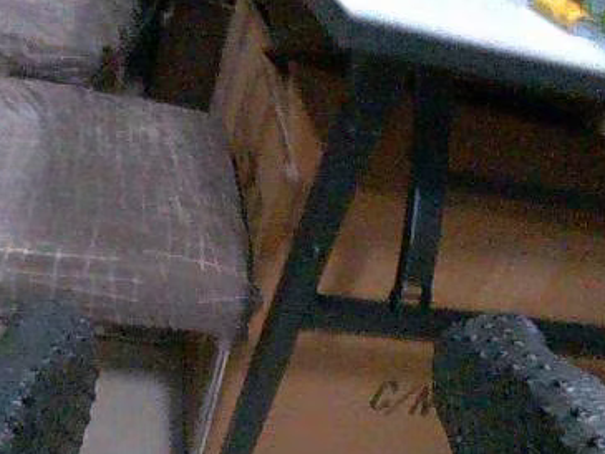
Who is nearer to the camera, the surface at <90, 164> or the surface at <450, 45>? Format: JSON
Answer: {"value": "surface at <450, 45>"}
please estimate depth for the surface at <483, 280>
I need it in cm. Format: JSON
Answer: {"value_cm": 71.4}
Tell me the distance between the surface at <90, 164> and the surface at <251, 279>. I need it in cm. Format: JSON
Answer: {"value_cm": 22.7}
Check which of the surface at <251, 279> and the surface at <373, 396> is farther from the camera. Format: JSON
Answer: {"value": "surface at <373, 396>"}
distance from camera to the surface at <416, 166> in cm? Format: JSON
Answer: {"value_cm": 55.1}
Depth to the surface at <103, 19>, please. I need it in cm. Format: JSON
Answer: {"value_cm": 108.6}
How far is the surface at <416, 166> to the surface at <103, 19> in cm? Format: JSON
Answer: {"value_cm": 73.6}
